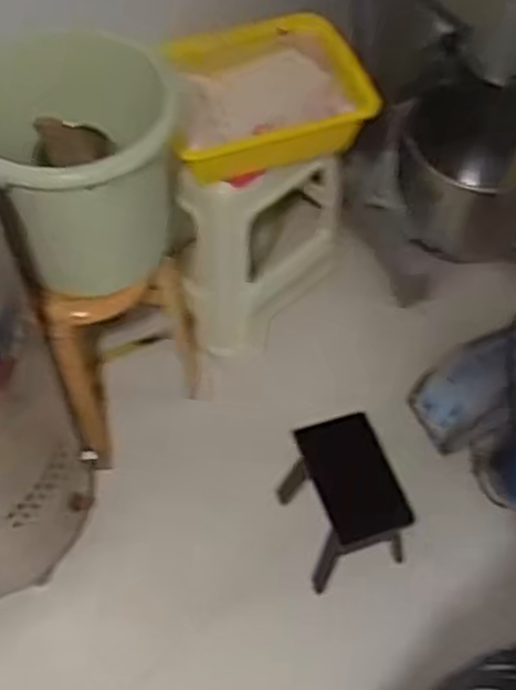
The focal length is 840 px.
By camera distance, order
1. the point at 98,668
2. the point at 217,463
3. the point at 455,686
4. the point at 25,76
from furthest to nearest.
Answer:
1. the point at 217,463
2. the point at 98,668
3. the point at 25,76
4. the point at 455,686

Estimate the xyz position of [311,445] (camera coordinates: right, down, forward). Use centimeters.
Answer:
(9.4, 17.7, 146.9)

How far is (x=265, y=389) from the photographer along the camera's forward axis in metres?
1.811

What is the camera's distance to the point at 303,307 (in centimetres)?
181.5

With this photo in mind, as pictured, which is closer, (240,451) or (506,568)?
(506,568)

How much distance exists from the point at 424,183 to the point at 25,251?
0.888m

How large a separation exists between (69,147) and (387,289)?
77.6 cm

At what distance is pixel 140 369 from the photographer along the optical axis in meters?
1.790

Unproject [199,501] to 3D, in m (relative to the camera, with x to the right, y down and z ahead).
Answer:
(-0.121, 0.321, 1.702)

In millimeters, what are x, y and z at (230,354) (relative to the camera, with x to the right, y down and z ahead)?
(-58, 22, 1805)

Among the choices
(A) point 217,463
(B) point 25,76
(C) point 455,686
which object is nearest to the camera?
(C) point 455,686

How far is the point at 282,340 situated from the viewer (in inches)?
71.45

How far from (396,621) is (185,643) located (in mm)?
396

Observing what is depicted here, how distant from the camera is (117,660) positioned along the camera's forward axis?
146.2 cm

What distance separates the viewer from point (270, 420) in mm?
1813

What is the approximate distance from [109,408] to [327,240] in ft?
1.890

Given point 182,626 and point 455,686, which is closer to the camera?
point 455,686

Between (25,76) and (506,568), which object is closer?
(25,76)

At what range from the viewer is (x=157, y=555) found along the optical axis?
1623 millimetres

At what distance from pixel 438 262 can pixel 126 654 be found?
105.8cm

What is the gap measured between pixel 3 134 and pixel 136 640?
885 millimetres

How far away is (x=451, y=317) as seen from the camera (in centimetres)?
187.8

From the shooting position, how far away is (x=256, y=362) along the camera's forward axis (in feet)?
5.946
